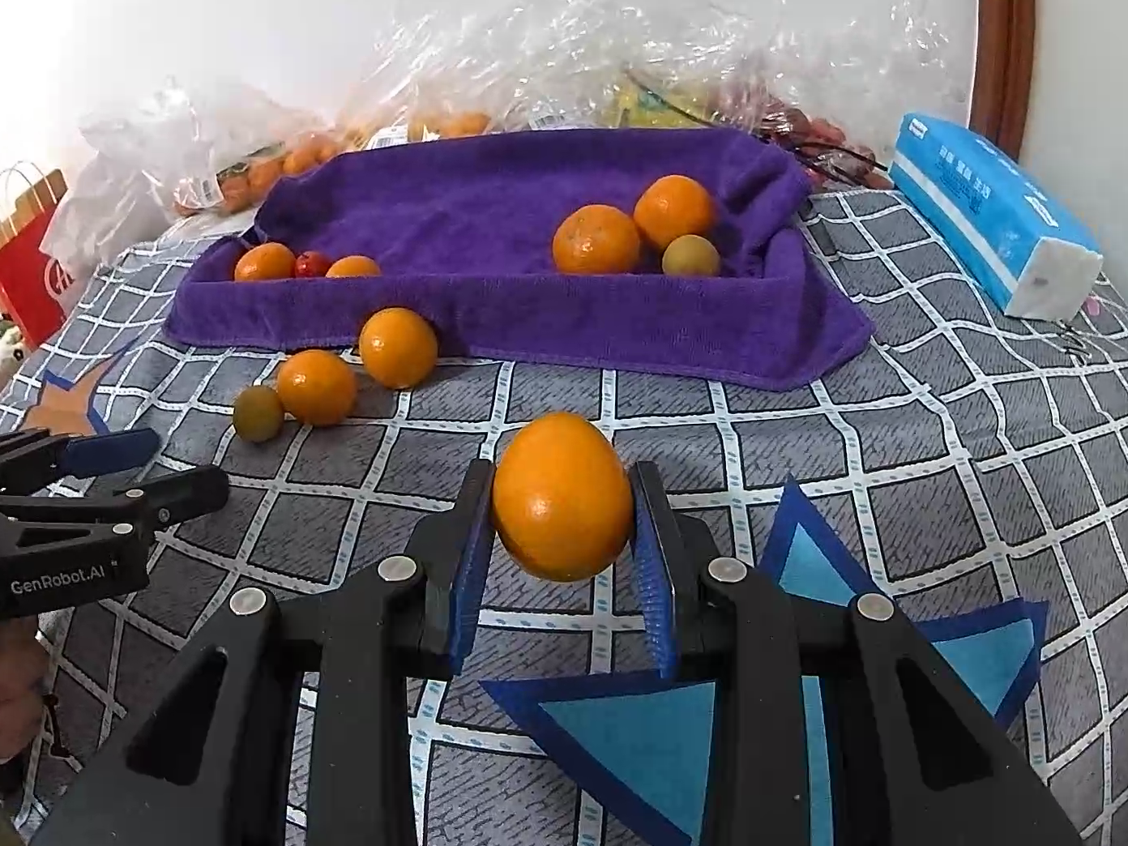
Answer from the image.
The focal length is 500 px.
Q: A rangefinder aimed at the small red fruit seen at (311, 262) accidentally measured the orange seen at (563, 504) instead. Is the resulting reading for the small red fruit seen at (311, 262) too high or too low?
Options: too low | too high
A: too low
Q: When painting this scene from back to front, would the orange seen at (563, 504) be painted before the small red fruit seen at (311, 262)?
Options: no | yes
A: no
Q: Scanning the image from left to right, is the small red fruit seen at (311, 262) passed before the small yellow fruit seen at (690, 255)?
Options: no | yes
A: yes
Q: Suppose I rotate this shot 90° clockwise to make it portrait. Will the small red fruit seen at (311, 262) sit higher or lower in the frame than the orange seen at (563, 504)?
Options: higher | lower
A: higher
